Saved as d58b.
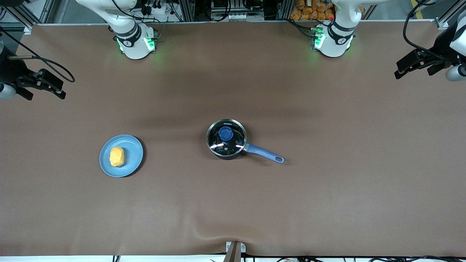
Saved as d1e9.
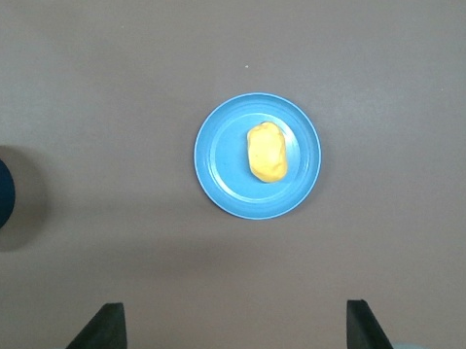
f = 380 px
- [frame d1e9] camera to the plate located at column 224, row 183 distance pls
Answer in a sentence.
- The distance from the camera to the plate located at column 224, row 183 is 0.608 m.
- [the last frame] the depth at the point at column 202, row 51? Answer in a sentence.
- From the look of it, the point at column 202, row 51 is 0.603 m from the camera.
